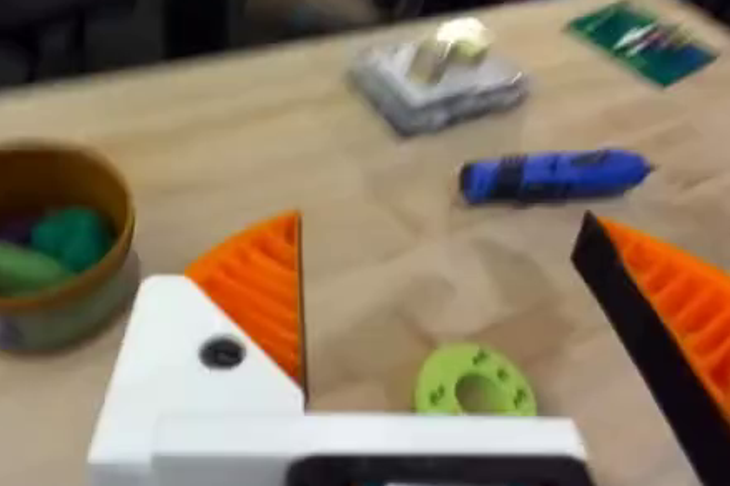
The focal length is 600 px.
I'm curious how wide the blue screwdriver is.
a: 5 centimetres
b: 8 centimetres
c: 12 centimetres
a
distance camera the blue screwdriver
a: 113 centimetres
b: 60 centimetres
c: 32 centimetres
b
